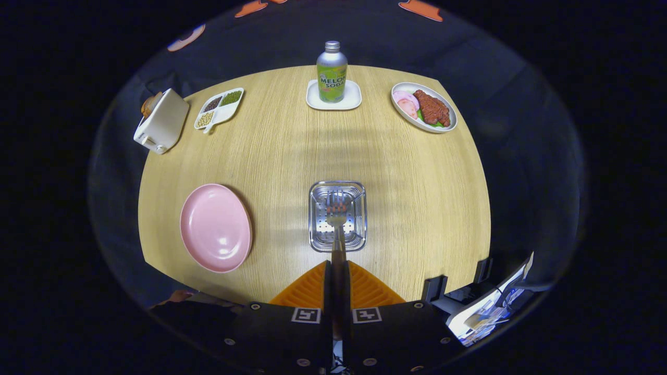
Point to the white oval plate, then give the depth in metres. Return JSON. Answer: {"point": [424, 107], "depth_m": 0.342}
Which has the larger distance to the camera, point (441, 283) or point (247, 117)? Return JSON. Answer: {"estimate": "point (247, 117)"}
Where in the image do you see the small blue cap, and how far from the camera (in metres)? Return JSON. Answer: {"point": null, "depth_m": null}
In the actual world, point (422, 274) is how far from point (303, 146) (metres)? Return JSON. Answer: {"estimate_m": 0.397}
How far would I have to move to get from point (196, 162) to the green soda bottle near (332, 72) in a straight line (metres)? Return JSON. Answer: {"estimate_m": 0.407}
